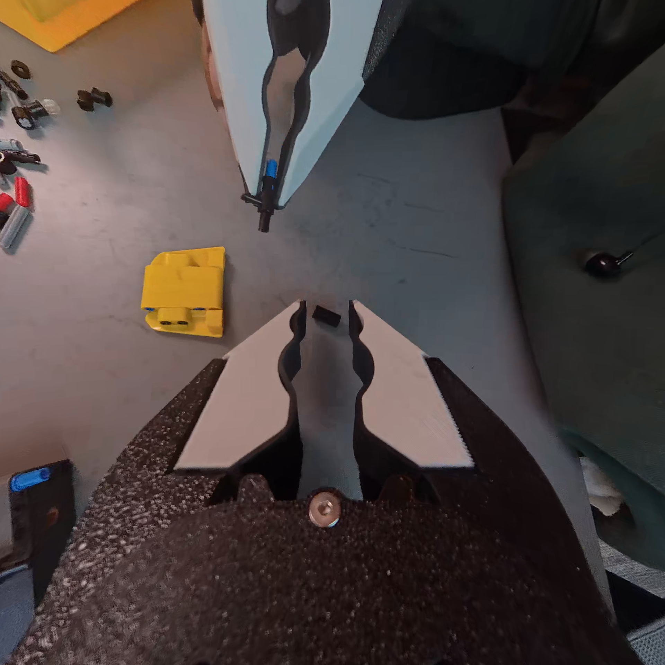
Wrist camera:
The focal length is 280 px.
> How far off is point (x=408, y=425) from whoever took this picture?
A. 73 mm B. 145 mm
A
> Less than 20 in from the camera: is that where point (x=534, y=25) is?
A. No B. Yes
B
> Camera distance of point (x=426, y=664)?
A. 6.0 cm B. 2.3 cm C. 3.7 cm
C
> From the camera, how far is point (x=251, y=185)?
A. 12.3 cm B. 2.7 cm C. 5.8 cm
A
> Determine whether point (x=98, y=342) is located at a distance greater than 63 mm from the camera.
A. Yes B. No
A
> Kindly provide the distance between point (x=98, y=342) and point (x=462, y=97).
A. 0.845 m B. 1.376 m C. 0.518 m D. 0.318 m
D
